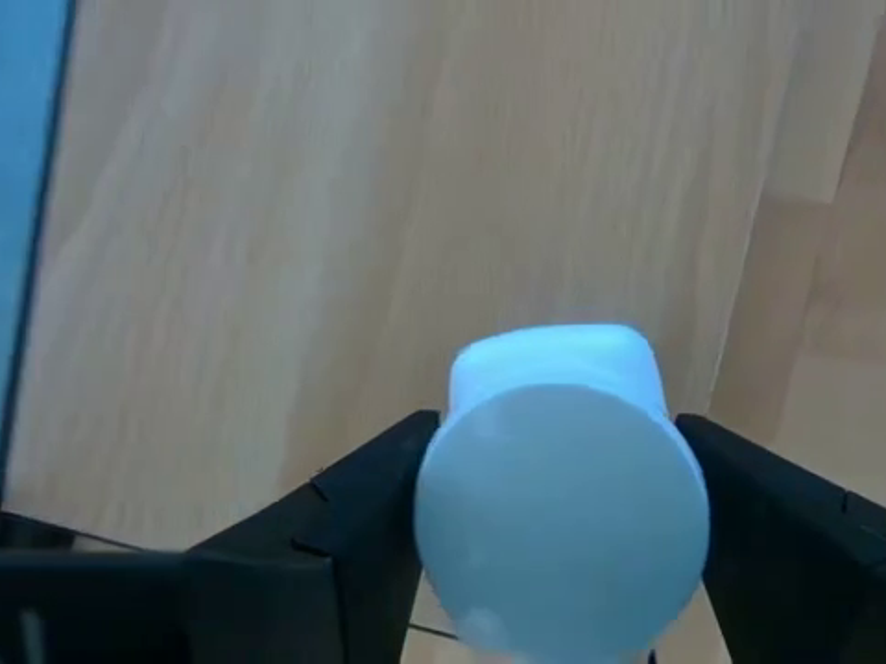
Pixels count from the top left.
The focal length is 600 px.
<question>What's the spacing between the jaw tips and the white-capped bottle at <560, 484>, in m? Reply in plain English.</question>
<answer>Around 0.032 meters to the white-capped bottle at <560, 484>.</answer>
